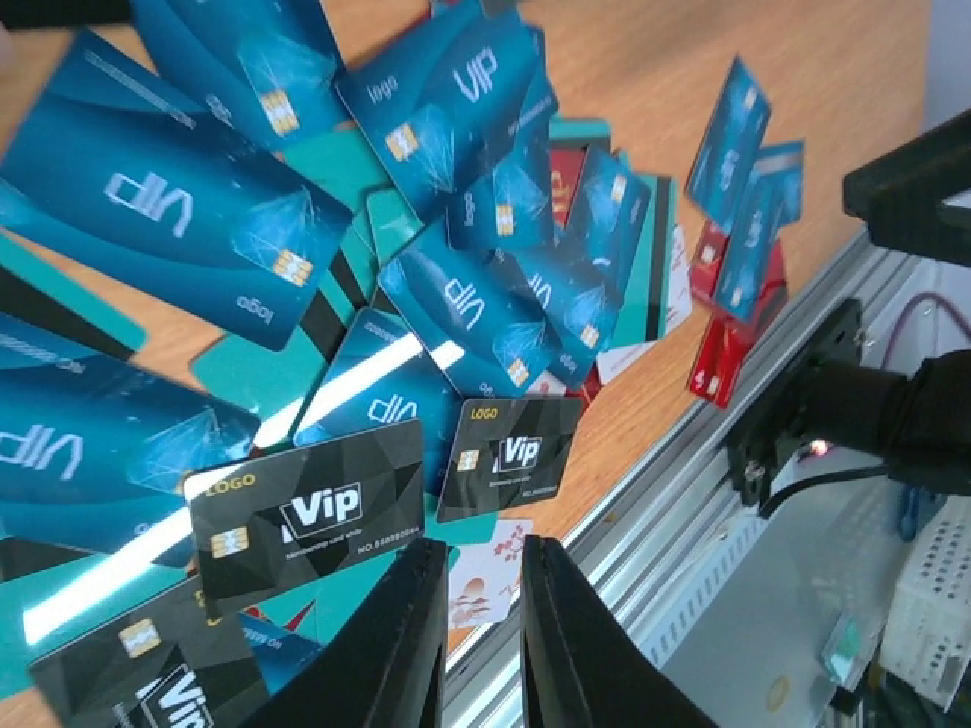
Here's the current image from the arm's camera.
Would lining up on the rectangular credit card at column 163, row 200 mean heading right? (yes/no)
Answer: no
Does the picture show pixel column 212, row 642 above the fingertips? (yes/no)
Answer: no
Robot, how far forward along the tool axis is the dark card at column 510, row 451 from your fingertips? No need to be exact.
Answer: about 15 cm
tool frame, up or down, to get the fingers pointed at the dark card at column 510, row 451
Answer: down
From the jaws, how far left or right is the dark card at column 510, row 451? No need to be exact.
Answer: right 1 cm
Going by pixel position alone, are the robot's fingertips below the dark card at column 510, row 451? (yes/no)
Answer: yes
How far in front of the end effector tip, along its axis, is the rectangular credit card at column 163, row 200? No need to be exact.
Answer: about 9 cm
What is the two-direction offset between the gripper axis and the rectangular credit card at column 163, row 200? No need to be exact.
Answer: left 9 cm / up 4 cm
